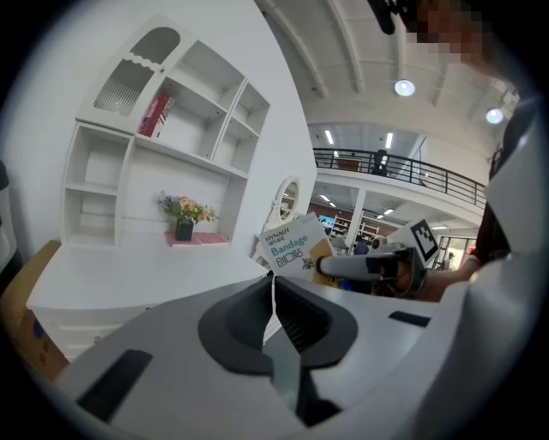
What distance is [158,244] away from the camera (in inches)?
22.64

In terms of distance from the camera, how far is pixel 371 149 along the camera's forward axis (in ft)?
13.941

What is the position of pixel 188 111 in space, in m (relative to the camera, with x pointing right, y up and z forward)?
(-0.534, 0.674, 0.597)

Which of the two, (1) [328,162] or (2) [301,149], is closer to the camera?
(2) [301,149]

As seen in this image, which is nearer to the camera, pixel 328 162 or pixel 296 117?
pixel 296 117

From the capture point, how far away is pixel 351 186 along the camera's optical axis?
11.986 feet

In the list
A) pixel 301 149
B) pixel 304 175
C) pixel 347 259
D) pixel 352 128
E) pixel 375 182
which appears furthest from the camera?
pixel 352 128

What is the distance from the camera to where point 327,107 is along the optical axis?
3.826 meters

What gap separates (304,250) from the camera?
162 mm

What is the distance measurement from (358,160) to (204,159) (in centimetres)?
484.3

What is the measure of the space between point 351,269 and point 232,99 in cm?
96.9

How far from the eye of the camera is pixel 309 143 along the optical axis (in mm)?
1976

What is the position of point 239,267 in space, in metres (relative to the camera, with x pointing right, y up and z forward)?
(-0.180, -0.280, 0.679)

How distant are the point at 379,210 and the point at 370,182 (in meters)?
1.908

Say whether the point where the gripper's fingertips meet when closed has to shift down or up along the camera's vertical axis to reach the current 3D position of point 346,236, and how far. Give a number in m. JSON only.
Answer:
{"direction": "down", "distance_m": 0.535}

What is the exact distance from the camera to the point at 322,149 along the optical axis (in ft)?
13.591

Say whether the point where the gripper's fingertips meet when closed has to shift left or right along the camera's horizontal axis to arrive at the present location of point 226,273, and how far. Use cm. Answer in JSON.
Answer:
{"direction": "left", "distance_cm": 23.1}

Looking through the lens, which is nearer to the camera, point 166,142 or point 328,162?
point 166,142

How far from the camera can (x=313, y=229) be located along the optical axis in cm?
17.3

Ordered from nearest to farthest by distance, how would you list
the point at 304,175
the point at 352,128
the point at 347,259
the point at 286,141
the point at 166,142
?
1. the point at 347,259
2. the point at 166,142
3. the point at 286,141
4. the point at 304,175
5. the point at 352,128

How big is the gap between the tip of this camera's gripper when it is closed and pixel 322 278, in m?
0.079

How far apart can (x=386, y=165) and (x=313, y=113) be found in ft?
10.737

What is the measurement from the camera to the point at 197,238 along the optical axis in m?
0.814

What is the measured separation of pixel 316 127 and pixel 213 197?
5553mm

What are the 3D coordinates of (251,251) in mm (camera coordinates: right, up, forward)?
(-251, -418, 1538)

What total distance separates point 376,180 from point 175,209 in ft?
15.079

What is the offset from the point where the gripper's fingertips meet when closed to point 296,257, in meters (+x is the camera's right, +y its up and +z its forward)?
(0.022, 0.002, 0.049)
